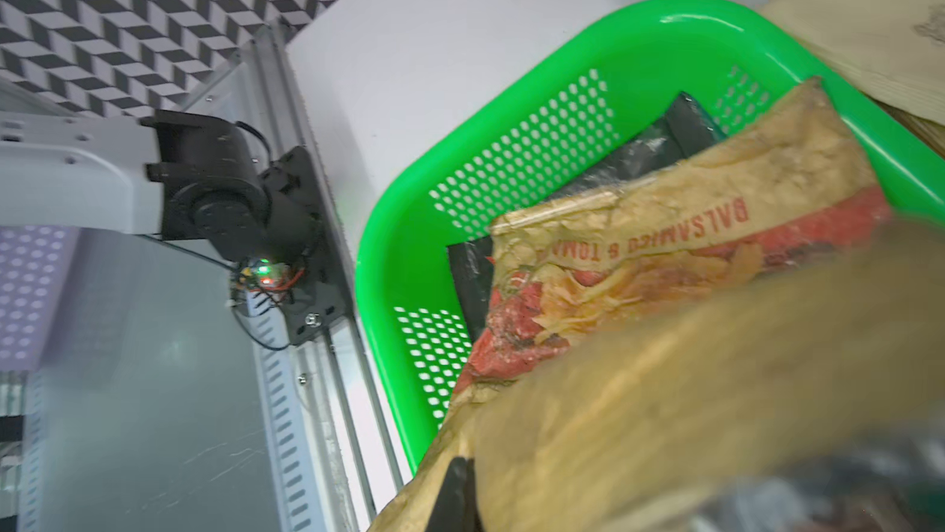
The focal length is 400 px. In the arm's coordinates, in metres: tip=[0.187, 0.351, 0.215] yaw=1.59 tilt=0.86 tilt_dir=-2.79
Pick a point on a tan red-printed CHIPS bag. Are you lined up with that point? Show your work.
Tan red-printed CHIPS bag: at (618, 252)
Spot straight below the gripper: (563, 413)
Error right in the picture ≈ 0.046 m
Error up in the picture ≈ 0.087 m
Picture right, in the arm's axes = (cos(yaw), sin(yaw)) = (cos(1.59), sin(1.59)) = (-0.019, 1.000)
Picture up, in the arm's axes = (-sin(yaw), cos(yaw)) = (-1.000, -0.019)
Move = error right · picture right + error up · picture up = 0.046 · (-0.019, 1.000) + 0.087 · (-1.000, -0.019) = (-0.088, 0.044) m
New position = tip + move = (0.187, 0.351) + (-0.088, 0.044) = (0.099, 0.395) m
Length of the move = √((-0.088)² + 0.044²) = 0.098 m
Lined up (within 0.02 m)? 0.098 ≥ 0.02, so no
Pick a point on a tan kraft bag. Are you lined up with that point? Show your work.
Tan kraft bag: at (894, 8)
Spot straight below the gripper: (563, 413)
Error right in the picture ≈ 0.229 m
Error up in the picture ≈ 0.235 m
Picture right, in the arm's axes = (cos(yaw), sin(yaw)) = (cos(1.59), sin(1.59)) = (-0.019, 1.000)
Picture up, in the arm's axes = (-sin(yaw), cos(yaw)) = (-1.000, -0.019)
Move = error right · picture right + error up · picture up = 0.229 · (-0.019, 1.000) + 0.235 · (-1.000, -0.019) = (-0.239, 0.225) m
New position = tip + move = (0.187, 0.351) + (-0.239, 0.225) = (-0.052, 0.576) m
Length of the move = √((-0.239)² + 0.225²) = 0.328 m
Lined up (within 0.02 m)? 0.328 ≥ 0.02, so no
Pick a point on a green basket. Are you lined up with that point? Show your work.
Green basket: at (690, 44)
Spot straight below the gripper: (563, 413)
Error right in the picture ≈ 0.095 m
Error up in the picture ≈ 0.187 m
Picture right, in the arm's axes = (cos(yaw), sin(yaw)) = (cos(1.59), sin(1.59)) = (-0.019, 1.000)
Picture up, in the arm's axes = (-sin(yaw), cos(yaw)) = (-1.000, -0.019)
Move = error right · picture right + error up · picture up = 0.095 · (-0.019, 1.000) + 0.187 · (-1.000, -0.019) = (-0.189, 0.091) m
New position = tip + move = (0.187, 0.351) + (-0.189, 0.091) = (-0.002, 0.442) m
Length of the move = √((-0.189)² + 0.091²) = 0.210 m
Lined up (within 0.02 m)? 0.210 ≥ 0.02, so no
